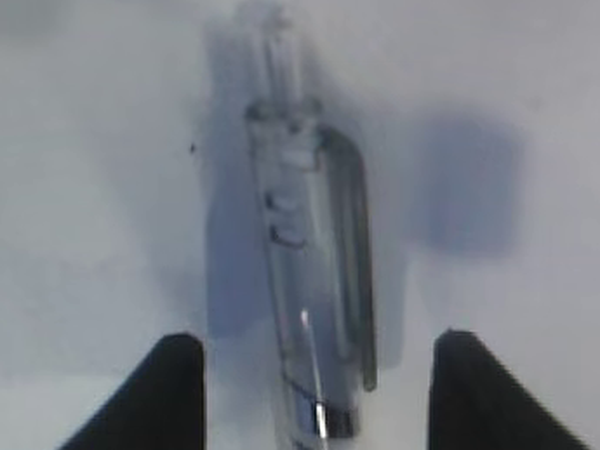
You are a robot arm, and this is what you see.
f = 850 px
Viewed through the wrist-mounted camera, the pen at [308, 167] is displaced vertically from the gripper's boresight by 0.033 m up.
